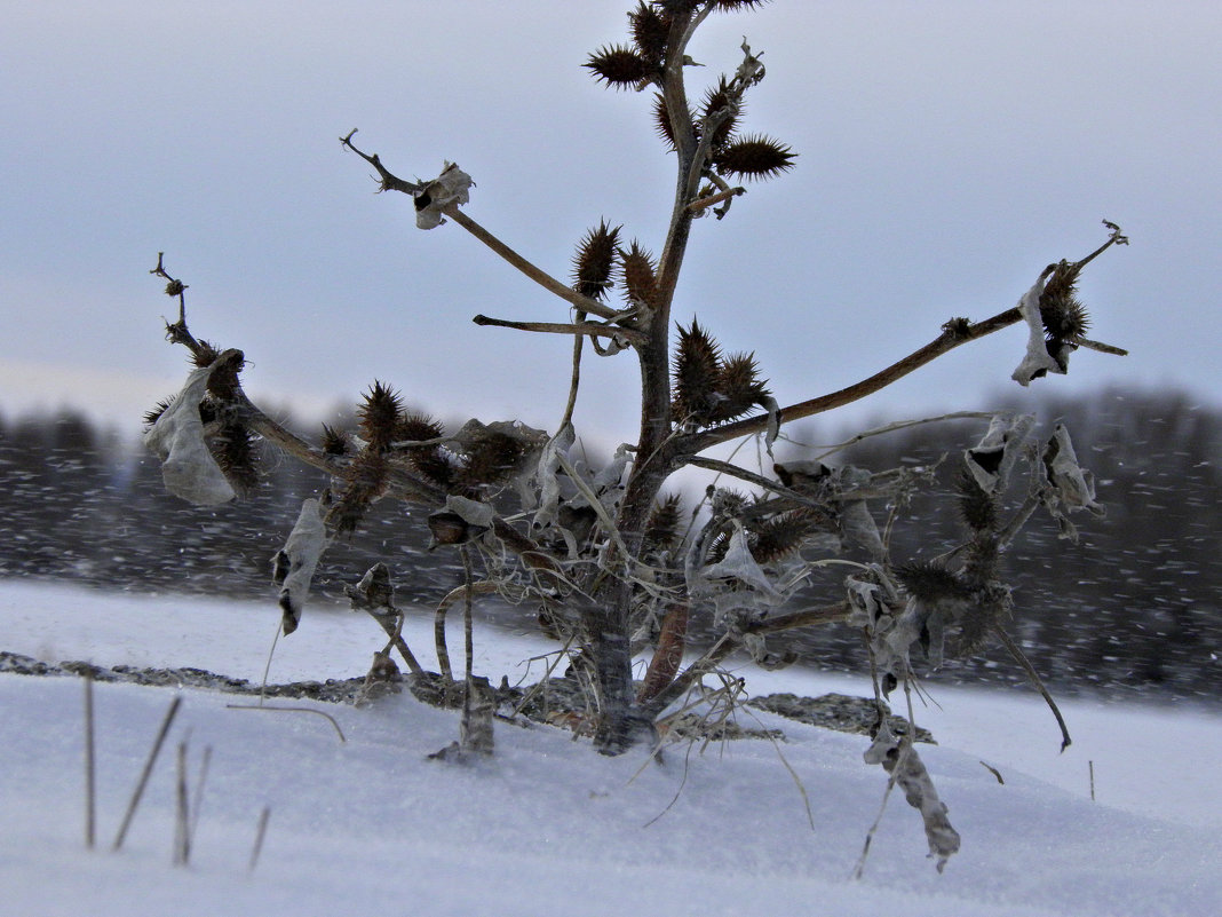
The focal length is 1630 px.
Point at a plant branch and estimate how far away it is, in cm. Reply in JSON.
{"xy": [861, 387], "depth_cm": 56.5}
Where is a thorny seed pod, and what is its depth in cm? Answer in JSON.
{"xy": [1062, 313], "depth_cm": 52.8}
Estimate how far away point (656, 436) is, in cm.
58.3
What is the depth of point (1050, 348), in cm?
53.3
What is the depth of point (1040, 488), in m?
0.552
